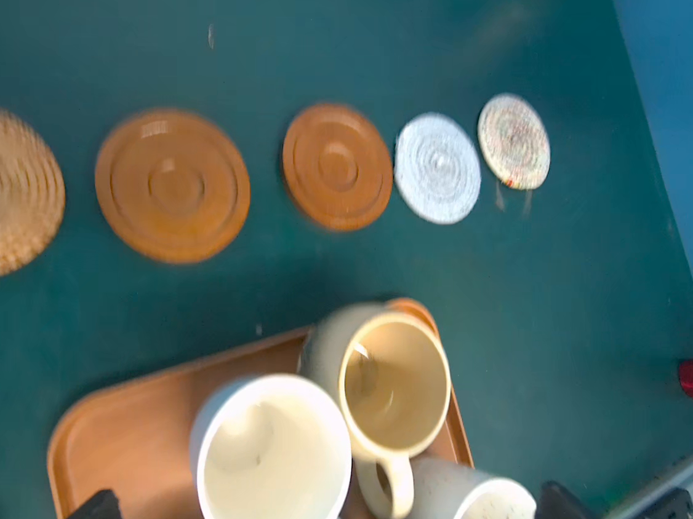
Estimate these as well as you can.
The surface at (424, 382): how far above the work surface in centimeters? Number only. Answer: 7.1
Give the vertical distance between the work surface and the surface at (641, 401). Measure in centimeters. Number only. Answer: 0.0
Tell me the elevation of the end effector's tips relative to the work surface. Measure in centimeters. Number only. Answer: 22.5
